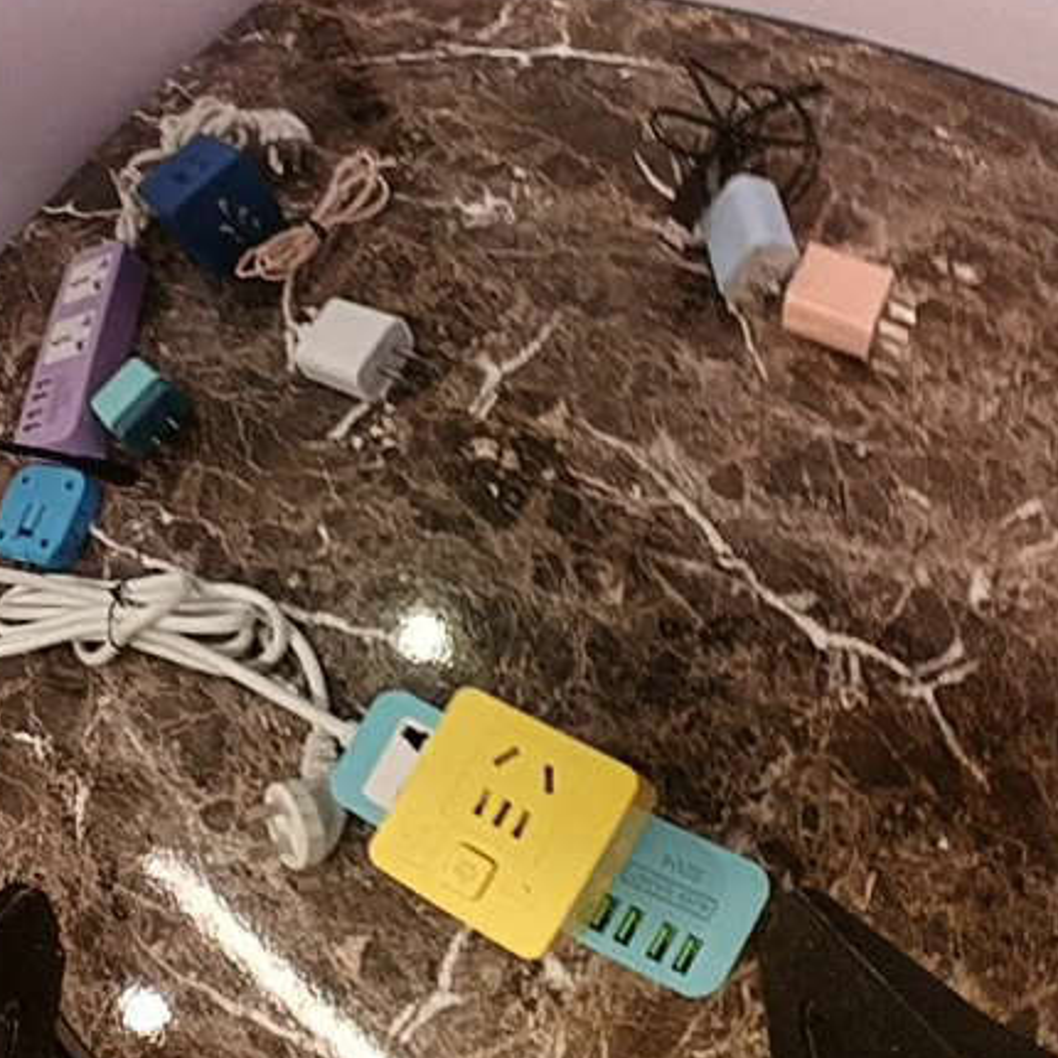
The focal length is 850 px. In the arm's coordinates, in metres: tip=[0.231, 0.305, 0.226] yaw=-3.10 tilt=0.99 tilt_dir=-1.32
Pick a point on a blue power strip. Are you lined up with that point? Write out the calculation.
Blue power strip: pixel (677, 914)
Going straight down, the gripper lands at: (569, 945)
Error right in the picture ≈ 0.029 m
Error up in the picture ≈ 0.008 m
Picture right, in the arm's axes = (cos(yaw), sin(yaw)) = (cos(-3.10), sin(-3.10)) = (-0.999, -0.042)
Picture up, in the arm's axes = (-sin(yaw), cos(yaw)) = (0.042, -0.999)
Move = error right × picture right + error up × picture up = 0.029 × (-0.999, -0.042) + 0.008 × (0.042, -0.999) = (-0.029, -0.009) m
Target = tip + move = (0.231, 0.305) + (-0.029, -0.009) = (0.202, 0.296) m
Length of the move = √((-0.029)² + (-0.009)²) = 0.030 m
Lined up (within 0.02 m)? 0.030 ≥ 0.02, so no
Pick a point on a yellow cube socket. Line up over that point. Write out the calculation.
Yellow cube socket: pixel (515, 825)
Going straight down, the gripper lands at: (569, 945)
Error right in the picture ≈ -0.012 m
Error up in the picture ≈ 0.034 m
Picture right, in the arm's axes = (cos(yaw), sin(yaw)) = (cos(-3.10), sin(-3.10)) = (-0.999, -0.042)
Picture up, in the arm's axes = (-sin(yaw), cos(yaw)) = (0.042, -0.999)
Move = error right × picture right + error up × picture up = -0.012 × (-0.999, -0.042) + 0.034 × (0.042, -0.999) = (0.013, -0.033) m
Target = tip + move = (0.231, 0.305) + (0.013, -0.033) = (0.244, 0.272) m
Length of the move = √(0.013² + (-0.033)²) = 0.035 m
Lined up before moving (within 0.02 m)? 0.035 ≥ 0.02, so no
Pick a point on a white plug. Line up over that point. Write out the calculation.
White plug: pixel (355, 348)
Going straight down, the gripper lands at: (569, 945)
Error right in the picture ≈ -0.088 m
Error up in the picture ≈ 0.266 m
Picture right, in the arm's axes = (cos(yaw), sin(yaw)) = (cos(-3.10), sin(-3.10)) = (-0.999, -0.042)
Picture up, in the arm's axes = (-sin(yaw), cos(yaw)) = (0.042, -0.999)
Move = error right × picture right + error up × picture up = -0.088 × (-0.999, -0.042) + 0.266 × (0.042, -0.999) = (0.099, -0.262) m
Target = tip + move = (0.231, 0.305) + (0.099, -0.262) = (0.330, 0.043) m
Length of the move = √(0.099² + (-0.262)²) = 0.280 m
Lined up before moving (within 0.02 m)? 0.280 ≥ 0.02, so no
